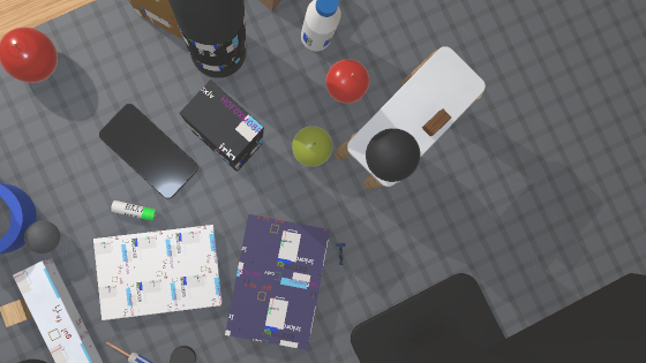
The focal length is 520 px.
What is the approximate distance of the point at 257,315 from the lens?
76.1 centimetres

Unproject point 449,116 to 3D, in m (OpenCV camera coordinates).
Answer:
(0.160, -0.083, 0.685)

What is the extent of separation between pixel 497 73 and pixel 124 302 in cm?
68.8

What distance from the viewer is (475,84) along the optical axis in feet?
2.330

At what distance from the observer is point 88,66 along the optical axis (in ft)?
2.551

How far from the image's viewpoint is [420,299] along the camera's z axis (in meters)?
0.812

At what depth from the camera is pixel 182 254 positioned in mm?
762

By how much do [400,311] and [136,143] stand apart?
483mm

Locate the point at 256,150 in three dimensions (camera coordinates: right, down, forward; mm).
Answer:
(-105, -48, 800)

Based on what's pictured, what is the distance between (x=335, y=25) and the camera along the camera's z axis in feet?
2.428

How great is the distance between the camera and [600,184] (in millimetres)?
875

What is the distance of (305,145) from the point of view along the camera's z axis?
760 millimetres

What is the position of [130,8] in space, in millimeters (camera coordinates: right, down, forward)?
(-302, -270, 793)

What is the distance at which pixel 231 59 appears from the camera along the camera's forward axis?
73.3 cm
